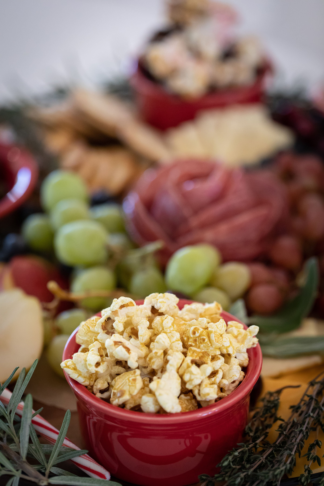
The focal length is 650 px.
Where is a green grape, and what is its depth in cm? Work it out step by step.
Location: (81, 243)
Edge pixels: (54, 245), (106, 241)
Span in the image = sqrt((106 - 54)^2 + (245 - 241)^2) = 52 px
Actual span ≈ 2.7 cm
Distance = focal length * actual span / span in the image = 650 * 2.7 / 52 = 33.8 cm
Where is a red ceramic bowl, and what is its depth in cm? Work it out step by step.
Location: (186, 109)
Edge pixels: (137, 105), (263, 91)
Span in the image = sqrt((263 - 137)^2 + (105 - 91)^2) = 127 px
Actual span ≈ 9.6 cm
Distance = focal length * actual span / span in the image = 650 * 9.6 / 127 = 49.1 cm
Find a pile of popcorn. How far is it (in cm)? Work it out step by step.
Location: (161, 354)
Edge pixels: (60, 364), (256, 344)
Span in the image = sqrt((256 - 60)^2 + (364 - 344)^2) = 197 px
Actual span ≈ 7.5 cm
Distance = focal length * actual span / span in the image = 650 * 7.5 / 197 = 24.7 cm
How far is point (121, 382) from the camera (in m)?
0.243
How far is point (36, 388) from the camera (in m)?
0.300
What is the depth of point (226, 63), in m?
0.496
